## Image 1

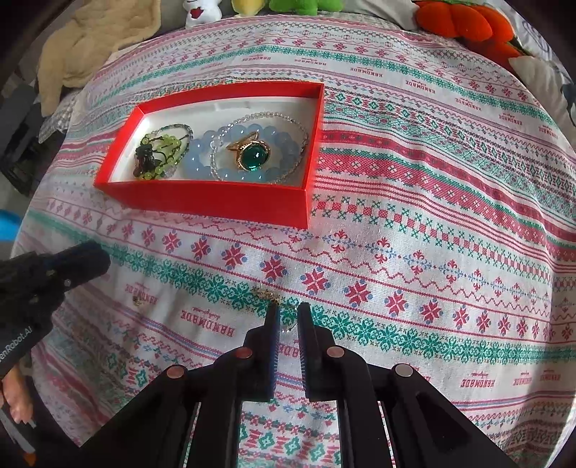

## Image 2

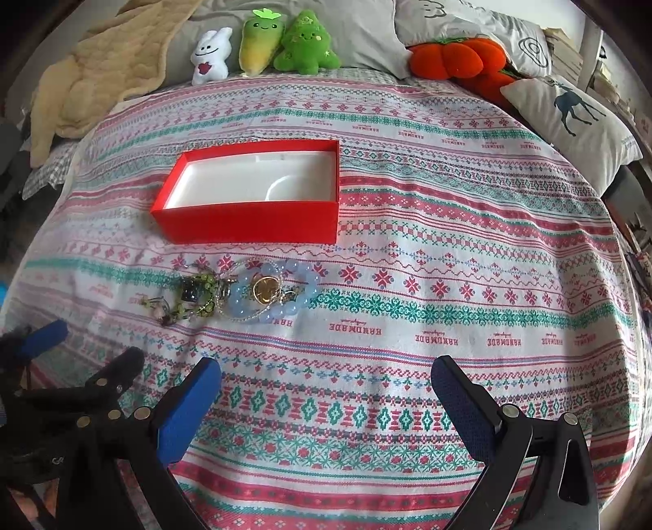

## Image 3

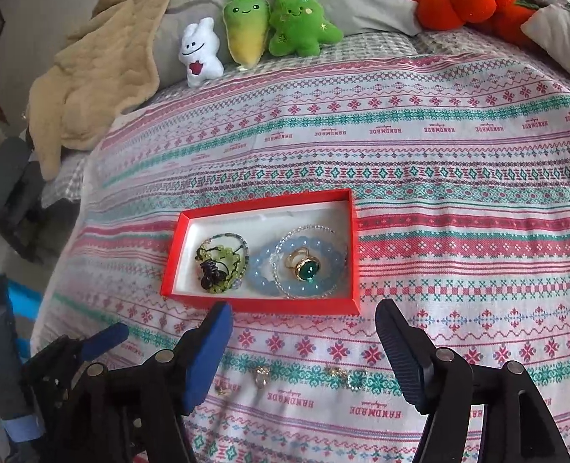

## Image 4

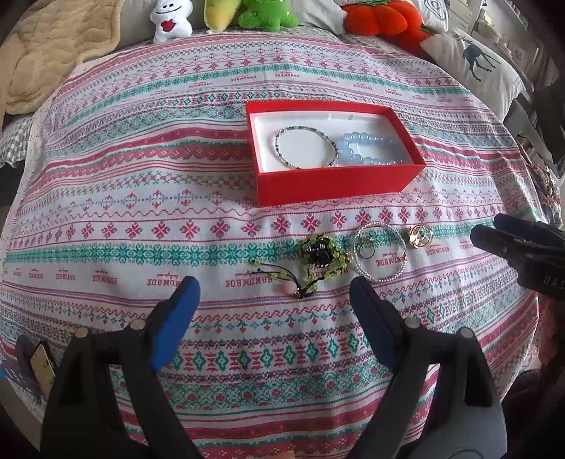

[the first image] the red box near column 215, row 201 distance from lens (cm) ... 13.1
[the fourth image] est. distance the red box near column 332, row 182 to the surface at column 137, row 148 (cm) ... 22.7
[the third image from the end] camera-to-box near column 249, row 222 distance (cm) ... 20.6
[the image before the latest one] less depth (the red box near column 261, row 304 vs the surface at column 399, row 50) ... red box near column 261, row 304
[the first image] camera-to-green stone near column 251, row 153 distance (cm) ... 12.3
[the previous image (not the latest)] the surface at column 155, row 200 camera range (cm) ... 35.5
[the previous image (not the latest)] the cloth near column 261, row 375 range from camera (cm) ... 20.4
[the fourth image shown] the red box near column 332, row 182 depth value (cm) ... 18.8
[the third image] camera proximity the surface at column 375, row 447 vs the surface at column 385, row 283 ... surface at column 375, row 447
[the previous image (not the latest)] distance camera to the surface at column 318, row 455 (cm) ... 14.6
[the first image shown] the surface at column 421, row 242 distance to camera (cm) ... 13.9
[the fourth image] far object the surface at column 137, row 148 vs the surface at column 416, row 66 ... surface at column 416, row 66
